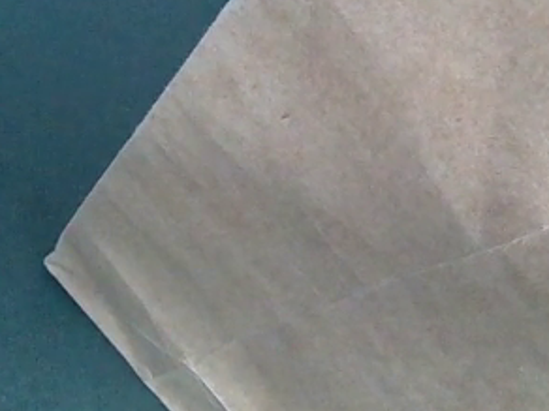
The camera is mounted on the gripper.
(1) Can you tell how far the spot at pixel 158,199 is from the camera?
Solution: roughly 19.4 cm
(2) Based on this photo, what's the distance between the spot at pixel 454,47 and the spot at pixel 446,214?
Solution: roughly 3.1 cm
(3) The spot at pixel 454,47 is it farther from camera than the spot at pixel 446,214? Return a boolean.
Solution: false
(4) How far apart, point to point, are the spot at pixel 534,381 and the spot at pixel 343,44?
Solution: roughly 7.0 cm
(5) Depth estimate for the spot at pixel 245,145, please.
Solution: roughly 15.3 cm
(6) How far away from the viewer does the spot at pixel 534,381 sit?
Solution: roughly 13.1 cm
